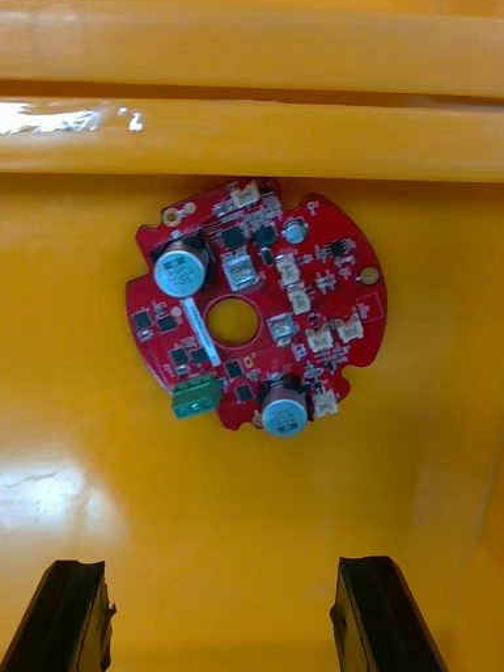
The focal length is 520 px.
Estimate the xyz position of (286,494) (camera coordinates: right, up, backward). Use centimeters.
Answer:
(1.5, -6.9, -22.5)

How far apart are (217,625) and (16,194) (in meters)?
0.215

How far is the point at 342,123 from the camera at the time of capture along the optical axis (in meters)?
0.111

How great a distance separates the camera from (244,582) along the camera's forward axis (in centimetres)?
24.1

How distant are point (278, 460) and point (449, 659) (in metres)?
0.160

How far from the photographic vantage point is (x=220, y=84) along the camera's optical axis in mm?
106

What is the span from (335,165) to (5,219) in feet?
0.380

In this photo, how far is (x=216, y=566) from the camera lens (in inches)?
9.28

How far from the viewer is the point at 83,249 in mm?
176

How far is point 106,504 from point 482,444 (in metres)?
0.164

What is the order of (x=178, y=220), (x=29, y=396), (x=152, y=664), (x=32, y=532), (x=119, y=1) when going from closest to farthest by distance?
(x=119, y=1)
(x=178, y=220)
(x=29, y=396)
(x=32, y=532)
(x=152, y=664)

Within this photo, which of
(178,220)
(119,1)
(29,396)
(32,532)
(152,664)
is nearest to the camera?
(119,1)

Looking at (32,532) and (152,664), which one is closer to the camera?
(32,532)

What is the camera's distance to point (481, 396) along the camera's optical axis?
0.217 m

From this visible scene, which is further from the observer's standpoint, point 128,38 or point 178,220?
point 178,220

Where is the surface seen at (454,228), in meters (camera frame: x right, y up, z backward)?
(0.073, 0.039, -0.189)

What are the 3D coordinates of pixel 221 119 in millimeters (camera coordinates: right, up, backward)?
(-6, 46, -108)

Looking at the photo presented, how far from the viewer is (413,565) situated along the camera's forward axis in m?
0.249

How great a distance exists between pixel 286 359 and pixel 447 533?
12.7 cm

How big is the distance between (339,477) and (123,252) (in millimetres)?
131

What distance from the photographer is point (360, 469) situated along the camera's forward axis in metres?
0.224

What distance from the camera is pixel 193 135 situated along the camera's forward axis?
0.109 metres

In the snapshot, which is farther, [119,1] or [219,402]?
[219,402]
